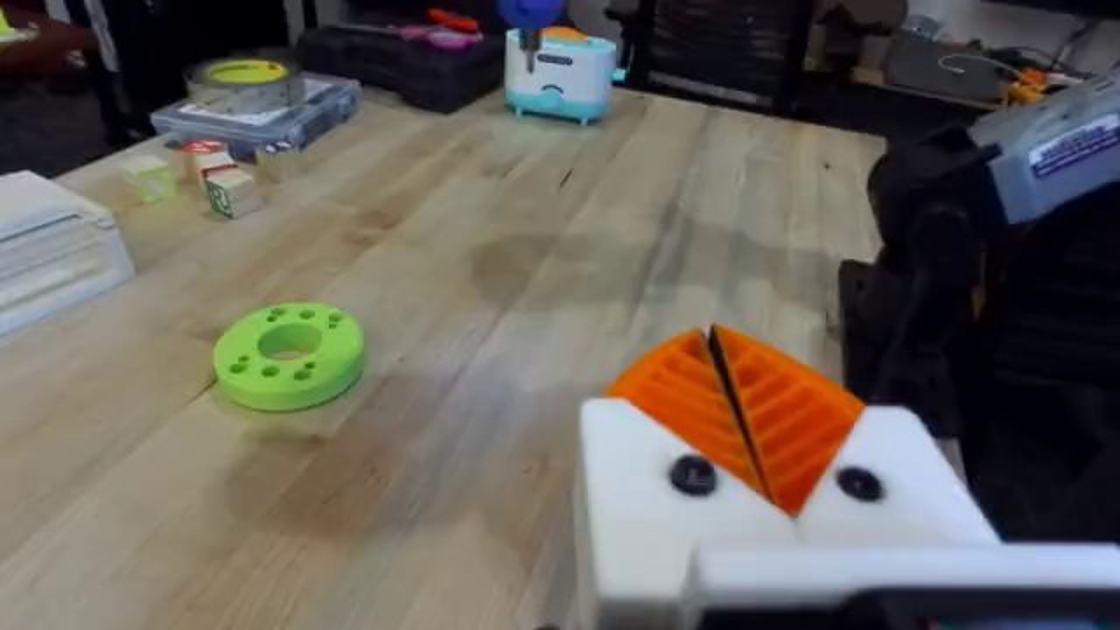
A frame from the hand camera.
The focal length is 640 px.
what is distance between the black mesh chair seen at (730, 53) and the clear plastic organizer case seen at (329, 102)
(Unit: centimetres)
121.7
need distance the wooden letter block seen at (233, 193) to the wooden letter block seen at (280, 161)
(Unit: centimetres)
7.5
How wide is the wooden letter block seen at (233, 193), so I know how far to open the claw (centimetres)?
4.0
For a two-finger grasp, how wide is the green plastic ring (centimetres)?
8.7
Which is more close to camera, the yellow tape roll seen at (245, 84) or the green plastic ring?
green plastic ring
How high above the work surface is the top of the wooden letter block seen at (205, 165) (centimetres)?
3.1
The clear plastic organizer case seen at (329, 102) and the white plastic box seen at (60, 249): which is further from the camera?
clear plastic organizer case
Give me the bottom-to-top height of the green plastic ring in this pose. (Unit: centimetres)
2.1
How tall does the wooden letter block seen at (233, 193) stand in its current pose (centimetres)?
3.1
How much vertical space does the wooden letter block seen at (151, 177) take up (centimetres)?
3.0
